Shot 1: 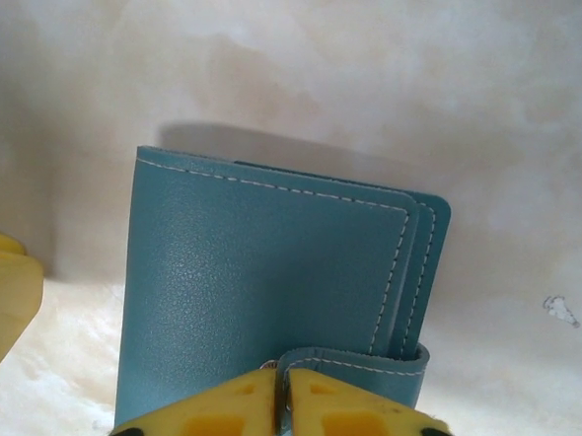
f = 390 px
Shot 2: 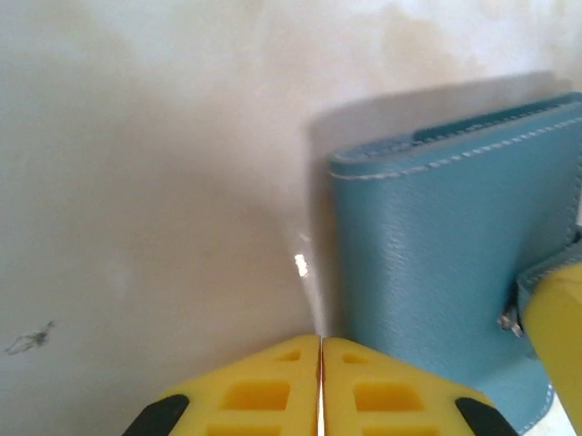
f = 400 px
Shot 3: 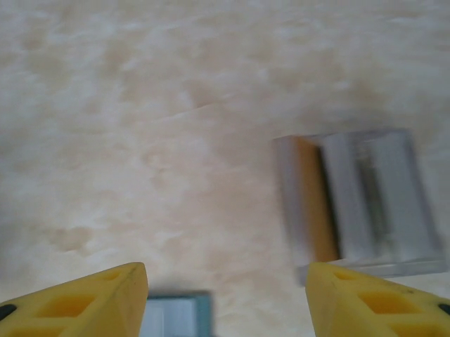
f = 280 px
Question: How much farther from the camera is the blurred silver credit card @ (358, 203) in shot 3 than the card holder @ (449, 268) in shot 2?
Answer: 0.089m

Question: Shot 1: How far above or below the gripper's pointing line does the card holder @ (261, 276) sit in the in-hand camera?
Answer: 0.023m up

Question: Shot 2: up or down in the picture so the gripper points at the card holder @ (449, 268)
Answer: up

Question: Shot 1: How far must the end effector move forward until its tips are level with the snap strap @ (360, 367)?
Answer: around 0.006m

